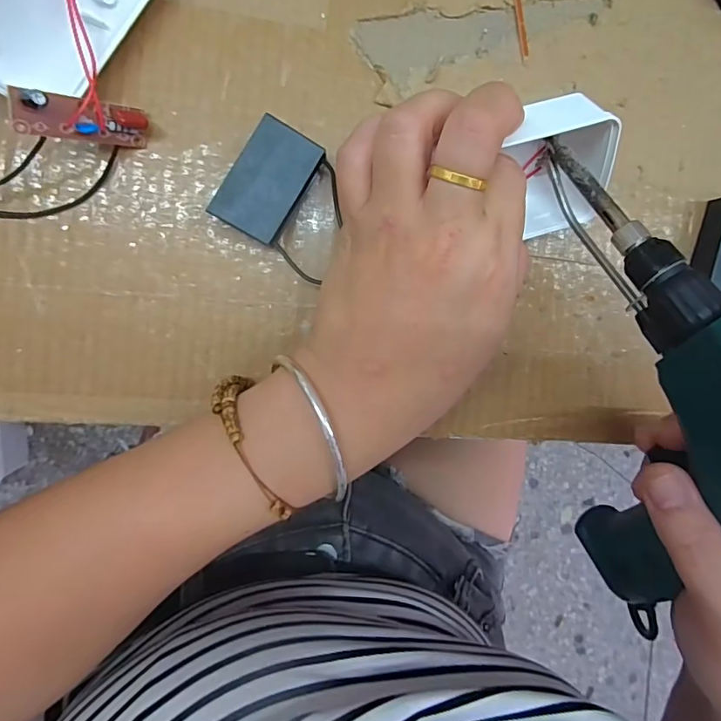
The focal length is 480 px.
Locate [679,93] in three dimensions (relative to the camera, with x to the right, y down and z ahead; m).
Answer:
(0.164, -0.136, 0.211)

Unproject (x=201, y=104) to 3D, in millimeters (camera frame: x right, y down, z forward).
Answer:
(-68, -112, 206)

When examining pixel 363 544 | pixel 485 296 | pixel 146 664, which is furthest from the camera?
pixel 363 544

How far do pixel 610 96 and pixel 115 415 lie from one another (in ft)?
0.896

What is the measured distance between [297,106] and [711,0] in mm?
222

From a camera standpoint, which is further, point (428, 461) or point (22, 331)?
point (428, 461)

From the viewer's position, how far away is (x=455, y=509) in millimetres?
432

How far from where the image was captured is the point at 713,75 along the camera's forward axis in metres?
0.211

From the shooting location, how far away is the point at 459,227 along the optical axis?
0.478 ft

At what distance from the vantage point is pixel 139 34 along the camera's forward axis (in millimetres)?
201

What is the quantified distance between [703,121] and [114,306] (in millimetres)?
296

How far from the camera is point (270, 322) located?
22.2 centimetres

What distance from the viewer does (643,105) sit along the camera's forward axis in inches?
8.32

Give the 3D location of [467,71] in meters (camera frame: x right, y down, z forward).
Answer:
(0.051, -0.138, 0.208)

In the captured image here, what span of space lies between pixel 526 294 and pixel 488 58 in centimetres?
11.5

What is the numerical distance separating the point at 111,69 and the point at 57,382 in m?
0.132

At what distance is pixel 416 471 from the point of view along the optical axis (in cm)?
43.2

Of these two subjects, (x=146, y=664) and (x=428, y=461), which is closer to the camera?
(x=146, y=664)

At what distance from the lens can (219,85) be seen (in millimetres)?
205

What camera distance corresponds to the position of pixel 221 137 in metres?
0.209

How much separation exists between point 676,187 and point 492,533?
1.085 feet

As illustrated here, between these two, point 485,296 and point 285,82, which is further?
point 285,82

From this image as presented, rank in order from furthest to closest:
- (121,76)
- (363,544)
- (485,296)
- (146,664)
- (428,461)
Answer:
(428,461)
(363,544)
(146,664)
(121,76)
(485,296)
